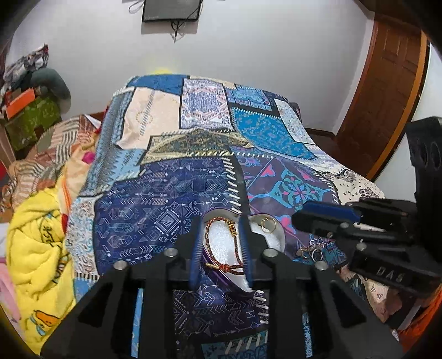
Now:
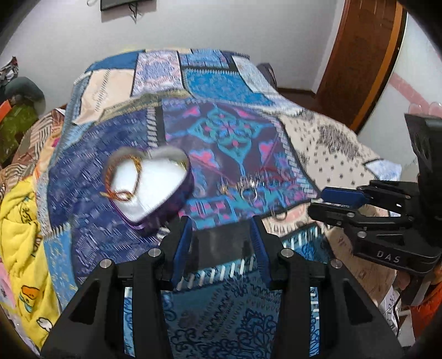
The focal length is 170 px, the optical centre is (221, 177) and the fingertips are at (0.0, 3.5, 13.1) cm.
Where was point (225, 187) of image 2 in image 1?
[301, 251]
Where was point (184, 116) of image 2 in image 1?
[263, 175]
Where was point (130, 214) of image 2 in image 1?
[245, 286]
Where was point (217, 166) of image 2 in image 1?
[294, 231]
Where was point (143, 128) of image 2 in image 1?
[223, 183]
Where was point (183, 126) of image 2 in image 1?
[263, 187]
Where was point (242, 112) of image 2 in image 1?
[304, 173]
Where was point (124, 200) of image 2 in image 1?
[240, 273]
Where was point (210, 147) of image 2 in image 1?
[289, 213]
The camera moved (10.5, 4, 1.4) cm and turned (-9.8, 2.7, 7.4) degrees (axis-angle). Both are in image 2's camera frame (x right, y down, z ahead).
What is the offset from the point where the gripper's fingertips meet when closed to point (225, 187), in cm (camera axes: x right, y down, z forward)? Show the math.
Same point in image 1: (301, 251)
Lens distortion: too large to triangulate
Depth by eye ~ 20.8 cm
Right of the camera = (x - centre x) * depth / focal length = (225 - 221) * 20.8 / 170 = 0.5 cm
Down from the camera = (y - centre y) * depth / focal length = (187 - 177) * 20.8 / 170 = 1.2 cm
From the fingertips = (right, down, depth) - fingertips = (0.5, 1.2, 20.8) - (0.0, 3.5, 13.1) = (0.5, -2.3, 7.7) cm
Between the fingers? no
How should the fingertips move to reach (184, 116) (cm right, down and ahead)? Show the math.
Same point in image 1: (263, 175)
Lens distortion: small
With the camera's turn undone = (263, 175) rotated by (9.8, -2.7, -7.4) degrees = (253, 141)
Parallax in x = 253 - 184 = 69 px
Pixels from centre = 253 - 221 = 32 px
Depth = (focal length * move right - pixels from centre * move ahead) / parallax = (170 * 10.5 - 32 * 1.4) / 69 = (1785 - 44.8) / 69 = 1740.2 / 69 = 25.2 cm
Right of the camera ~ -5.8 cm
Down from the camera ~ -9.8 cm
From the fingertips = (right, down, depth) - fingertips = (-5.8, -9.8, 25.2) - (0.0, 3.5, 13.1) = (-5.8, -13.3, 12.1) cm
Between the fingers? no
